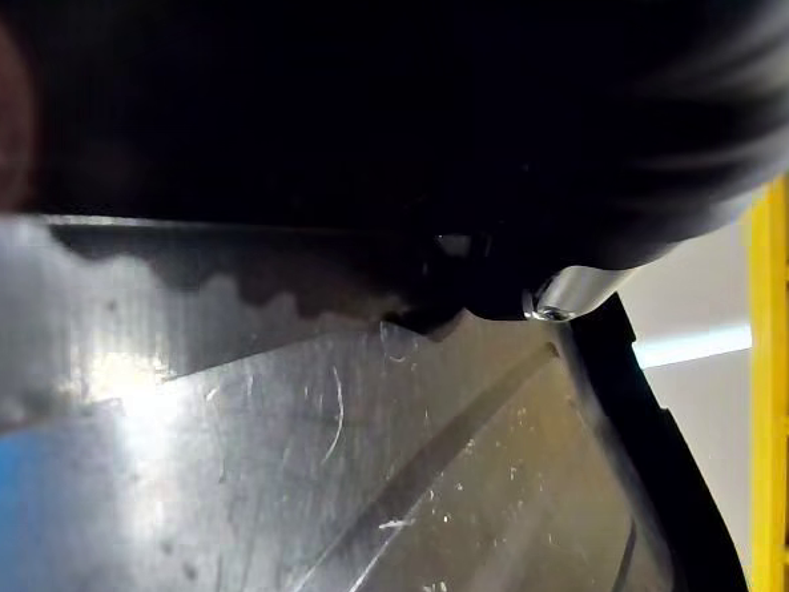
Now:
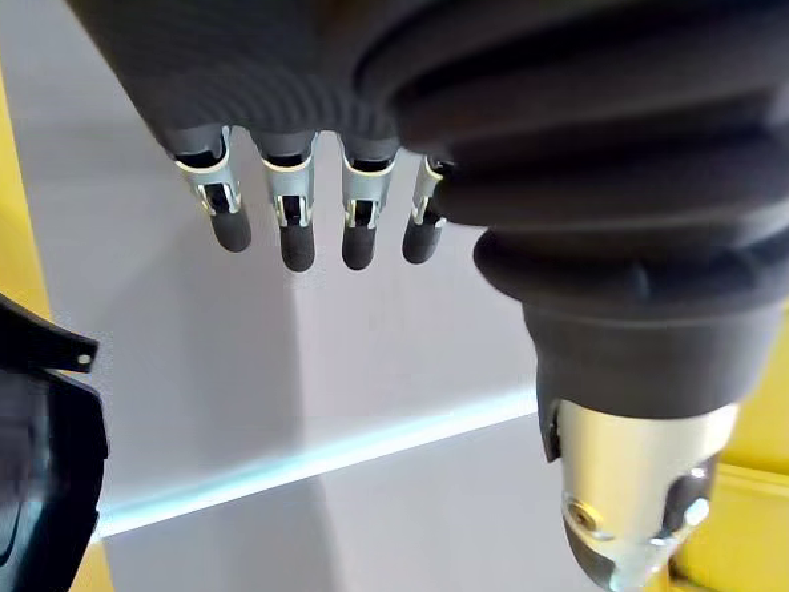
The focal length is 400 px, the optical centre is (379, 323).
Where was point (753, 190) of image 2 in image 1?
moved
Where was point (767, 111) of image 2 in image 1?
moved
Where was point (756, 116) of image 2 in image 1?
moved
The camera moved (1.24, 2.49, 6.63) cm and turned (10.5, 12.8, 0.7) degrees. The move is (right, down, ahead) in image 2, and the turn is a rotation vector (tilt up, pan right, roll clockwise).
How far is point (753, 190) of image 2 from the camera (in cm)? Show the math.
In image 1: it moved, so can't triangulate
Depth by eye ≈ 7.5 cm
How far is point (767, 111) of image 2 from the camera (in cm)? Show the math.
In image 1: it moved, so can't triangulate
Depth by eye ≈ 7.0 cm
